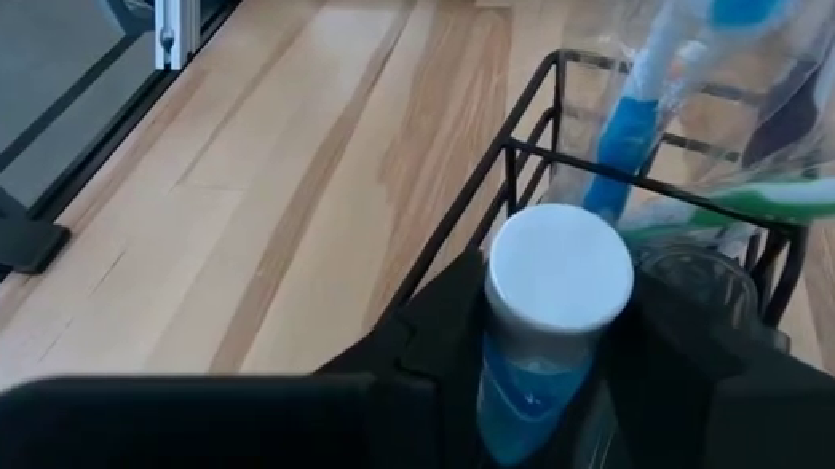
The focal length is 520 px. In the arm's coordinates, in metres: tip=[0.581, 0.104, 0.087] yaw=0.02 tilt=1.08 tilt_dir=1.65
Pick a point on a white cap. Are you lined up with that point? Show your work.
White cap: pixel (557, 275)
Spot straight below the gripper: (539, 272)
Offset right in the picture ≈ 0.003 m
Offset up in the picture ≈ -0.017 m
Picture right, in the arm's axes = (cos(yaw), sin(yaw)) = (cos(0.02), sin(0.02)) = (1.000, 0.020)
Picture up, in the arm's axes = (-sin(yaw), cos(yaw)) = (-0.020, 1.000)
Move = offset right * picture right + offset up * picture up = 0.003 * (1.000, 0.020) + (-0.017) * (-0.020, 1.000) = (0.003, -0.017) m
Goal = tip + move = (0.581, 0.104) + (0.003, -0.017) = (0.584, 0.087) m
Length of the move = sqrt(0.003^2 + (-0.017)^2) = 0.017 m
Lined up (within 0.02 m)? 0.017 < 0.02, so yes
